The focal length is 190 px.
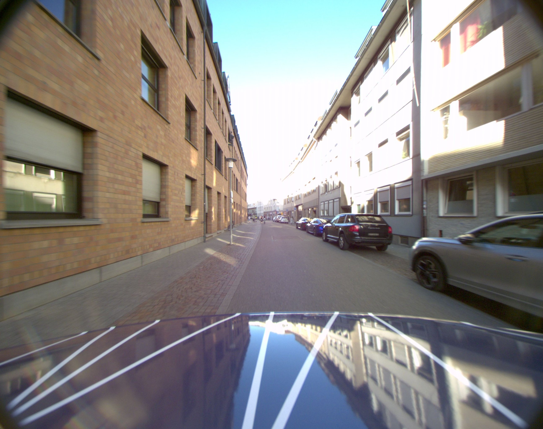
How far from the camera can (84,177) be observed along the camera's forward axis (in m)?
4.28

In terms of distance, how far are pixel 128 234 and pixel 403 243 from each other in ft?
37.7

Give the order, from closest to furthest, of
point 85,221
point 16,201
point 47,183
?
point 16,201 < point 47,183 < point 85,221

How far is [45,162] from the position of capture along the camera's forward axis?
363 centimetres

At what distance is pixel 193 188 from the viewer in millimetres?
10231

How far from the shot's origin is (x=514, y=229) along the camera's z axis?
276 cm

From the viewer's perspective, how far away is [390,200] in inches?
412

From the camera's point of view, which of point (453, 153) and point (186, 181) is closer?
point (453, 153)

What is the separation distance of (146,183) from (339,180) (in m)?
15.7

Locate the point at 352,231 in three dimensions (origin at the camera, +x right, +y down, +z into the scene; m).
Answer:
(3.30, 0.62, 7.92)

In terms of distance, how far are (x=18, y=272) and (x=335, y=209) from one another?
19.0 metres

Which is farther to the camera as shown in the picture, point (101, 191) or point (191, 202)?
point (191, 202)

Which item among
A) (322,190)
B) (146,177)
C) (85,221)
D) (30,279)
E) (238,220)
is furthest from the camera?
(238,220)

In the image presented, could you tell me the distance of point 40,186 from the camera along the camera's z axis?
374cm

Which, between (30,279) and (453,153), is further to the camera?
(453,153)

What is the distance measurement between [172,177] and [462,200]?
1184cm

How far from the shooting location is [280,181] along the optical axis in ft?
233

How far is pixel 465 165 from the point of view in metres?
6.38

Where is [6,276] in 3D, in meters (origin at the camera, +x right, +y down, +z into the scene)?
(-4.02, 0.90, 2.88)

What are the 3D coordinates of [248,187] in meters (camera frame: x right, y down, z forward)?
(-6.49, -7.73, 51.30)

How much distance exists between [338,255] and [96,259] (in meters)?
7.73

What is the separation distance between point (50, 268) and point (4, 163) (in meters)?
1.87

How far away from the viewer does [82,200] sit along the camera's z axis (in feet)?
14.0
